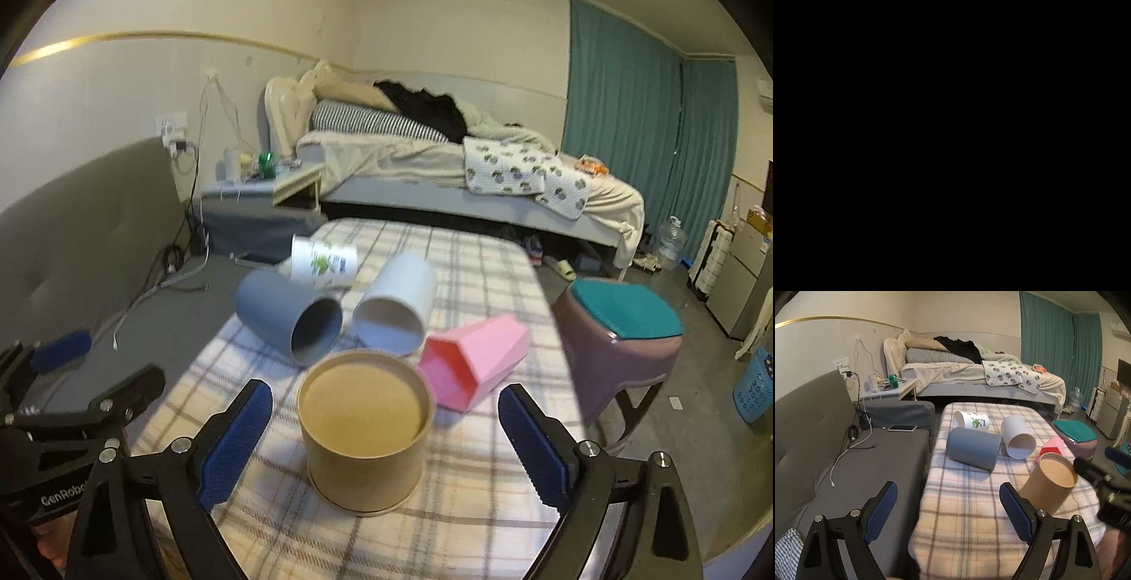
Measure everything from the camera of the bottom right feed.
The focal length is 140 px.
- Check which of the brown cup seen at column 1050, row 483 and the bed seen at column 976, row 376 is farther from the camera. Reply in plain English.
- Between the brown cup seen at column 1050, row 483 and the bed seen at column 976, row 376, the one lying at greater depth is the bed.
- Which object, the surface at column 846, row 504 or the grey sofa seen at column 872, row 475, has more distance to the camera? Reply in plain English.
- Of the surface at column 846, row 504 and the grey sofa seen at column 872, row 475, the one farther from the camera is the grey sofa seen at column 872, row 475.
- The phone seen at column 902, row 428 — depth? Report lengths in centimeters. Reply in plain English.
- Looking through the camera, the phone seen at column 902, row 428 is about 81.0 centimeters away.
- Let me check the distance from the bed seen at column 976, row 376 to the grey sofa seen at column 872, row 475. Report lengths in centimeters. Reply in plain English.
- Going straight from the bed seen at column 976, row 376 to the grey sofa seen at column 872, row 475 covers 132.4 centimeters.
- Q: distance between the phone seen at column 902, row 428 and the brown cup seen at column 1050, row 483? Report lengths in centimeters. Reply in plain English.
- The distance of the phone seen at column 902, row 428 from the brown cup seen at column 1050, row 483 is about 79.5 centimeters.
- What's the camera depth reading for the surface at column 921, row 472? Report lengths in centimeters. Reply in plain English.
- Along the camera's viewing axis, the surface at column 921, row 472 is 59.0 centimeters out.
